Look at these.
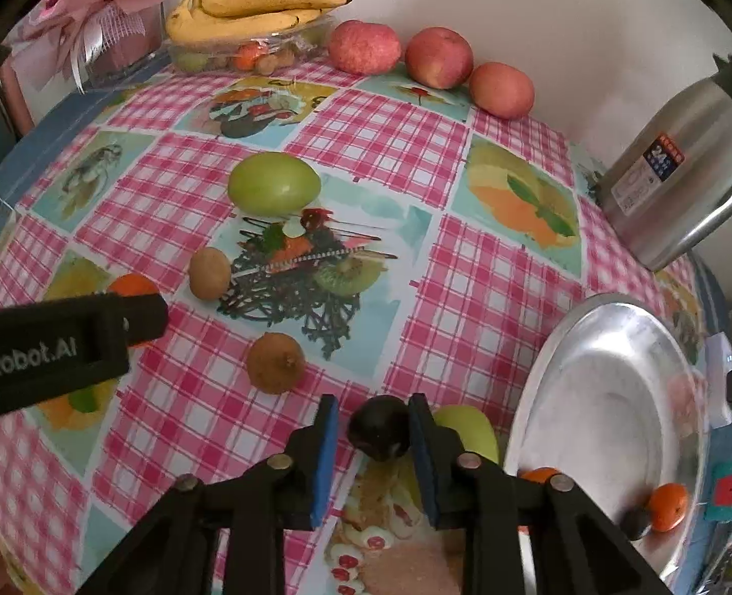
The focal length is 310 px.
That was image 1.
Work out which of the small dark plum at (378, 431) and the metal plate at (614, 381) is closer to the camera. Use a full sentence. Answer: Of the two, the small dark plum at (378, 431) and the metal plate at (614, 381), the one nearest the camera is the small dark plum.
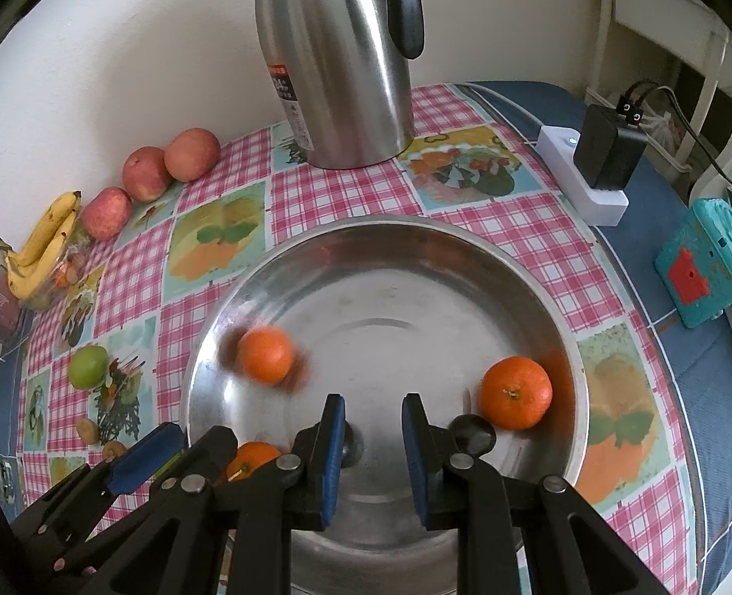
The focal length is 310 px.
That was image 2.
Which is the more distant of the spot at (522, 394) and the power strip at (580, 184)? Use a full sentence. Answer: Depth comparison of the spot at (522, 394) and the power strip at (580, 184): the farther is the power strip at (580, 184).
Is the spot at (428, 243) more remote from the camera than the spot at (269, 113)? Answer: No.
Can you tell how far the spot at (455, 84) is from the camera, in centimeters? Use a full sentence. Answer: The spot at (455, 84) appears at a camera distance of 35.2 cm.
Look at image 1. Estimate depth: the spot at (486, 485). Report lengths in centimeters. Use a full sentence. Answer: From where the picture was taken, the spot at (486, 485) is about 6.3 cm away.
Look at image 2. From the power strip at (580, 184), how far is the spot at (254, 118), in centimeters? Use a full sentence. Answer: The power strip at (580, 184) and the spot at (254, 118) sit about 39.1 cm from each other.
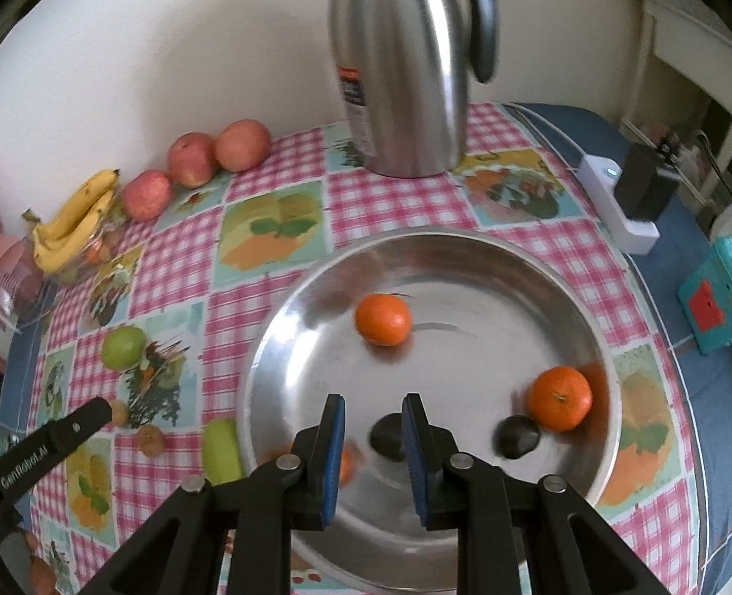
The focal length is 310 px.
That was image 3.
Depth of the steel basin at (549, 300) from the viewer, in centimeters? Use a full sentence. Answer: From the viewpoint of this photo, the steel basin at (549, 300) is 18.3 cm away.
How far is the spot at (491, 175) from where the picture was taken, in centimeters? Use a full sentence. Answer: Along the camera's viewing axis, the spot at (491, 175) is 28.1 cm out.
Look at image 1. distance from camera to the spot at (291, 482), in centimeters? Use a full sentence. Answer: Judging by eye, the spot at (291, 482) is 6.9 cm from the camera.
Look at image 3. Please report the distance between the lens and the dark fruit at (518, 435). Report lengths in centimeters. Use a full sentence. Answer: Judging by eye, the dark fruit at (518, 435) is 14.9 cm from the camera.
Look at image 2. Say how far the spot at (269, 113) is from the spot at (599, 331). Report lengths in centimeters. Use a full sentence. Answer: A straight line from the spot at (269, 113) to the spot at (599, 331) would be 44.0 cm long.
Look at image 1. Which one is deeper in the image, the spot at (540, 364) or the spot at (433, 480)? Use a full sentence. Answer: Seen from the camera, of the spot at (433, 480) and the spot at (540, 364) the further one is the spot at (540, 364).
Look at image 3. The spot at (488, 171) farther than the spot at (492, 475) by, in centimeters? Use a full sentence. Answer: The spot at (488, 171) sits deeper in the scene than the spot at (492, 475), by 22.0 cm.
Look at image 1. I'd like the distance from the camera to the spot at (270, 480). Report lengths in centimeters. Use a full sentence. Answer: The distance between the lens and the spot at (270, 480) is 6.6 cm.
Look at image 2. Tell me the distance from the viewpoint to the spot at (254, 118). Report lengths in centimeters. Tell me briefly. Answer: The scene depth at the spot at (254, 118) is 35.4 cm.
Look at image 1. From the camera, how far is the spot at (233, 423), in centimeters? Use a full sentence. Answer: In camera coordinates, the spot at (233, 423) has a depth of 12.7 cm.
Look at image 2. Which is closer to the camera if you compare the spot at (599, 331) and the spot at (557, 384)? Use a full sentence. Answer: Between the spot at (557, 384) and the spot at (599, 331), the nearer to the camera turns out to be the spot at (557, 384).
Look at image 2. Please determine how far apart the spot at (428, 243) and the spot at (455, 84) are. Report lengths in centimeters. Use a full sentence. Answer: Taking depth into account, the spot at (428, 243) and the spot at (455, 84) are 32.4 cm apart.
